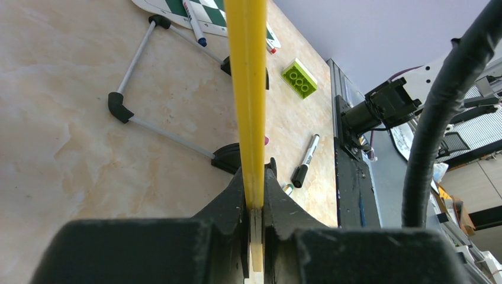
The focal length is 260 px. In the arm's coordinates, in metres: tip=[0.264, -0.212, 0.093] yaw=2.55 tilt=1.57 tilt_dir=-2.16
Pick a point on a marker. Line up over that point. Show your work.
Marker: at (194, 22)
Spot straight below the gripper: (185, 220)
Offset right in the picture: about -0.046 m (as if seen from straight overhead; perspective puts the point's pixel right of the landing spot)
Offset up in the picture: about 0.251 m
Picture right, in the arm's axes = (cos(yaw), sin(yaw)) = (cos(2.55), sin(2.55)) = (-0.830, 0.558)
Picture up, in the arm's axes = (-sin(yaw), cos(yaw)) = (-0.558, -0.830)
Move = offset right * picture right + offset up * picture up = -0.046 * (-0.830, 0.558) + 0.251 * (-0.558, -0.830) = (-0.102, -0.234) m
Goal = tip + move = (0.264, -0.212) + (-0.102, -0.234) = (0.162, -0.446) m
Length of the move = sqrt((-0.102)^2 + (-0.234)^2) = 0.255 m
Already lined up (within 0.02 m)? 0.255 >= 0.02, so no
